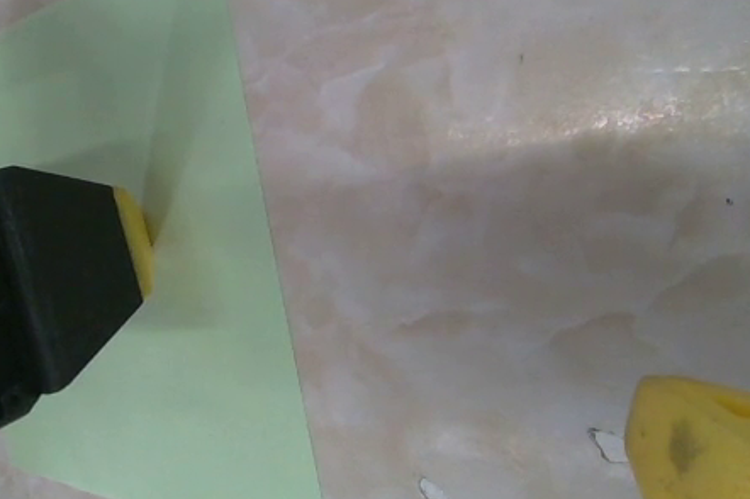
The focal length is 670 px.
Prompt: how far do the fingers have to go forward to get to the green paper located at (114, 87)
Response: Close to 15.3 centimetres.

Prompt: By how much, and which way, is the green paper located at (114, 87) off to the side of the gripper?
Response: Just about 6.4 centimetres left.

